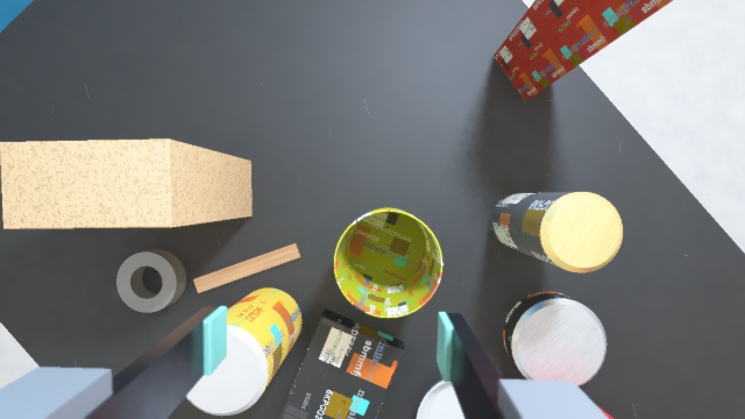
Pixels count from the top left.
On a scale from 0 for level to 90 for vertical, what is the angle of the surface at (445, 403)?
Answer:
about 0°
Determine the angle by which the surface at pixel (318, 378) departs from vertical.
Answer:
about 90°
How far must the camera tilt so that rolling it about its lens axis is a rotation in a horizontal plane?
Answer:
about 3°
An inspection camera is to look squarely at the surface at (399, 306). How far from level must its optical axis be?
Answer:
about 0°
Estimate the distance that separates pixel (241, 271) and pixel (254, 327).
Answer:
about 115 mm
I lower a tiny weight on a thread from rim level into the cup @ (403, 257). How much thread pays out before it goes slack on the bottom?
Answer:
about 98 mm
